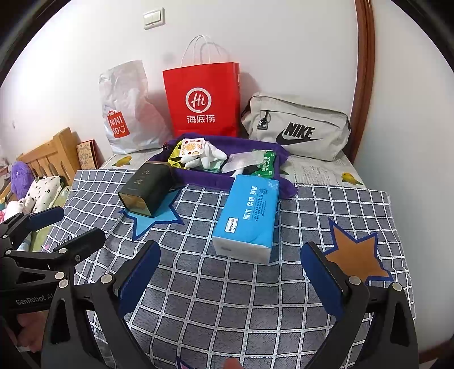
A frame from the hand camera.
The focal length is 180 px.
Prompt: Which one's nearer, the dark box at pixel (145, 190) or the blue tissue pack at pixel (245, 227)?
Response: the blue tissue pack

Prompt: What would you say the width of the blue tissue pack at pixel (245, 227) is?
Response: around 84 mm

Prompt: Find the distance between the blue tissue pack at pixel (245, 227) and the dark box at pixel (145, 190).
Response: around 207 mm

